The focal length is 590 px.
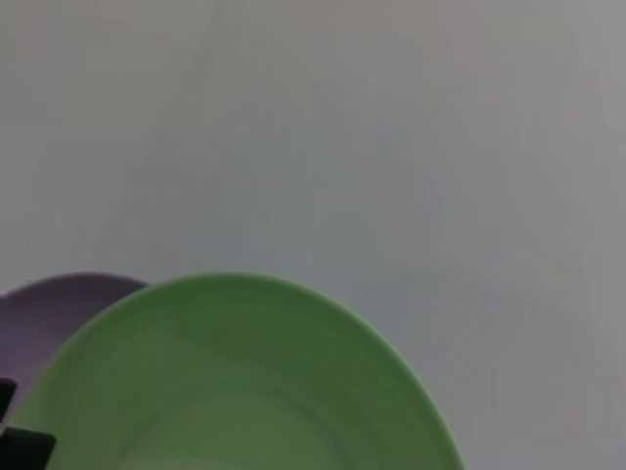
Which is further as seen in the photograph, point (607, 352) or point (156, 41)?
point (156, 41)

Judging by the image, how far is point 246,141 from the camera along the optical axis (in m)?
0.609

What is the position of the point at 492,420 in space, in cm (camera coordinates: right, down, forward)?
(14.9, 15.9, 51.5)

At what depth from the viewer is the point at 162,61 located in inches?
25.12

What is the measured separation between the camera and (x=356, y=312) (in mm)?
553

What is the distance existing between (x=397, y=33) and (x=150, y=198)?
0.303 m

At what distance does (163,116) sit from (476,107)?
32.0cm

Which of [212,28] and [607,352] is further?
[212,28]

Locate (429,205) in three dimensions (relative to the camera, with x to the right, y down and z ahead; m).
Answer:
(0.105, -0.030, 0.566)

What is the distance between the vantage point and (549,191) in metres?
0.550

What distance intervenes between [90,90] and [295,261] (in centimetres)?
29.3

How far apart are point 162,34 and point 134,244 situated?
0.231 m

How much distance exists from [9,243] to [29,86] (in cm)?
17.3

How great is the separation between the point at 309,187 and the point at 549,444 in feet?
1.029

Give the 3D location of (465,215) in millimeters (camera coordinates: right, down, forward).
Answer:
(137, -19, 558)

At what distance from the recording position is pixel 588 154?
55.2cm

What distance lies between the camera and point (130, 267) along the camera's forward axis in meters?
0.588

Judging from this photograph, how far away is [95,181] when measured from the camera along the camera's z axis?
24.15 inches

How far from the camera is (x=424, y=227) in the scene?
56.2cm

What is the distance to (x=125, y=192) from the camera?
1.996 ft
